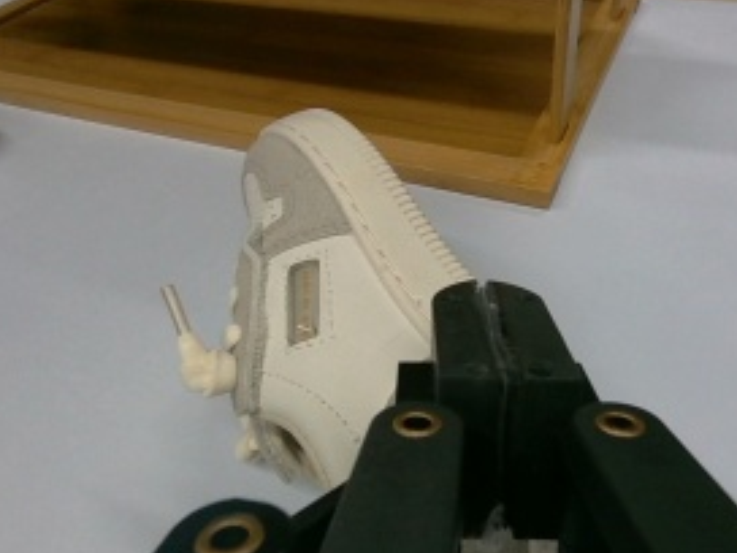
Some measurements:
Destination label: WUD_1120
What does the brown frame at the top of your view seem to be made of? It seems to be made of wood or bamboo.
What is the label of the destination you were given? The destination label is WUD_1120.
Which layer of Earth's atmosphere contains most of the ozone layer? The stratosphere
please estimate depth for the three-tier bamboo shoe rack at [304, 63]
(Unit: millimeters) ~366 mm
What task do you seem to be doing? Picking up or placing a shoe
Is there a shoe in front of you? Yes, there is a shoe in front of you.
closer one? the point at [237, 234] / the point at [123, 402] the point at [123, 402]
